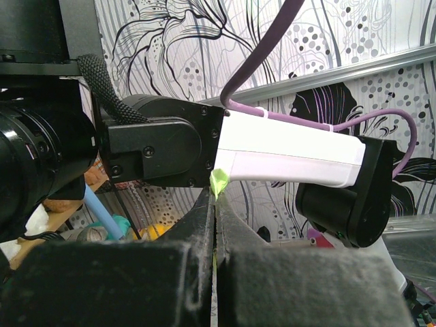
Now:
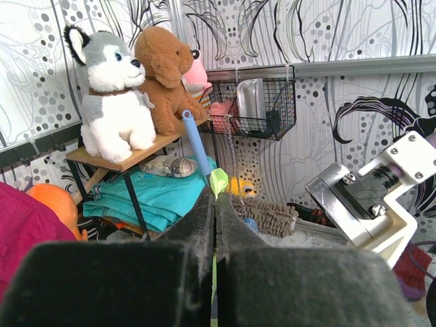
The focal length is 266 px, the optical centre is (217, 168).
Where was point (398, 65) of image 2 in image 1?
[265, 93]
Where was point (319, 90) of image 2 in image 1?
hidden
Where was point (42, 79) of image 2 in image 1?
out of view
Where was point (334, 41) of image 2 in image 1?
[206, 82]
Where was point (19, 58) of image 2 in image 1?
out of view
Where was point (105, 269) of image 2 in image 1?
on the gripper
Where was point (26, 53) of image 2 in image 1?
out of view
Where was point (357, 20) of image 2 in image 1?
[219, 62]
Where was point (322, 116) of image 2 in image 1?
hidden
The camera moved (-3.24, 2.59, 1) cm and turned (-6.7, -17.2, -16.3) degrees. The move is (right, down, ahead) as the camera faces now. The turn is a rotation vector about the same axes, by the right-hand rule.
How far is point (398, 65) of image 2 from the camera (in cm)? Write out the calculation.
Match in image 1: (265, 93)
Lens distortion: small
With the camera's turn undone = (265, 93) rotated by (6.7, 17.2, 16.3) degrees = (387, 79)
Parallax in y = 79 - 65 = 14 px
Pixels from centre = 79 - 168 = -89 px
Depth = (focal length * move down - pixels from centre * move ahead) / parallax = (266 * 2.59 - (-89) * 1) / 14 = (688.94 - (-89)) / 14 = 777.94 / 14 = 55.6 cm
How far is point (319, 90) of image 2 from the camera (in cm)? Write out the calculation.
Match in image 1: hidden, so can't triangulate
Depth: about 69.1 cm
